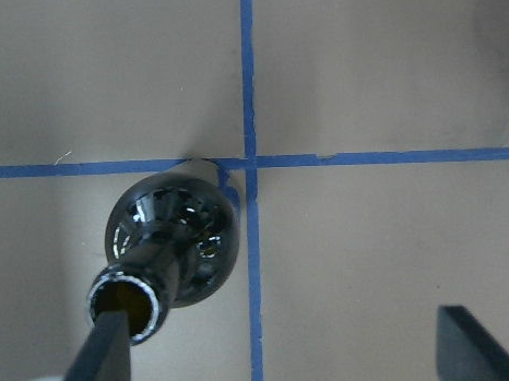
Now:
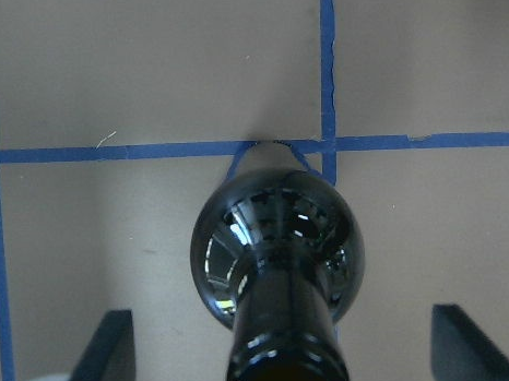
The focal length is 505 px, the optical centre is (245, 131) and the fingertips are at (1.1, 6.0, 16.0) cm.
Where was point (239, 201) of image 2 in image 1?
[143, 195]
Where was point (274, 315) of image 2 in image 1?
[138, 260]
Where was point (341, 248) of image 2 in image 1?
[217, 235]
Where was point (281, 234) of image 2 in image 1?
[169, 218]
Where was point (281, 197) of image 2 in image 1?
[176, 194]
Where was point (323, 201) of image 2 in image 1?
[210, 201]
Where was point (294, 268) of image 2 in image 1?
[168, 244]
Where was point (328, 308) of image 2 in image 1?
[182, 273]
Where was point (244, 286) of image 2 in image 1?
[128, 252]
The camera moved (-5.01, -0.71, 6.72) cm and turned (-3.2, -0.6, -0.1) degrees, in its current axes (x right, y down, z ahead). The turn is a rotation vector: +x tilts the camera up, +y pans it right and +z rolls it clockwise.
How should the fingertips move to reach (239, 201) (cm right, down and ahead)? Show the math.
Match in image 1: (143, 195)
Lens distortion: small
Without the rotation = (143, 195) rotated by (3.2, 0.6, 0.1) degrees = (149, 166)
Parallax in x = 149 - 239 = -90 px
Pixels from centre = 149 - 245 = -96 px
Depth = (focal length × move right - pixels from centre × move ahead) / parallax = (505 × (-5.01) - (-96) × 6.72) / (-90) = (-2530.05 - (-645.12)) / (-90) = -1884.93 / (-90) = 20.9 cm
Right of the camera = (x - centre x) × depth / focal length = (239 - 245) × 20.9 / 505 = -0.2 cm
Down from the camera = (y - centre y) × depth / focal length = (201 - 131) × 20.9 / 505 = 2.9 cm
From the fingertips = (right, down, depth) - fingertips = (-0.2, 2.9, 20.9) - (1.1, 6.0, 16.0) = (-1.3, -3.1, 4.9) cm
Between the fingers? no
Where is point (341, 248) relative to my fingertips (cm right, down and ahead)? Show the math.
Match in image 1: (217, 235)
Lens distortion: small
Without the rotation = (217, 235) rotated by (3.2, 0.6, 0.1) degrees = (222, 206)
Parallax in x = 222 - 341 = -119 px
Pixels from centre = 222 - 245 = -23 px
Depth = (focal length × move right - pixels from centre × move ahead) / parallax = (505 × (-5.01) - (-23) × 6.72) / (-119) = (-2530.05 - (-154.56)) / (-119) = -2375.49 / (-119) = 20.0 cm
Right of the camera = (x - centre x) × depth / focal length = (341 - 245) × 20.0 / 505 = 3.8 cm
Down from the camera = (y - centre y) × depth / focal length = (248 - 131) × 20.0 / 505 = 4.6 cm
From the fingertips = (right, down, depth) - fingertips = (3.8, 4.6, 20.0) - (1.1, 6.0, 16.0) = (2.7, -1.4, 4.0) cm
Between the fingers? no
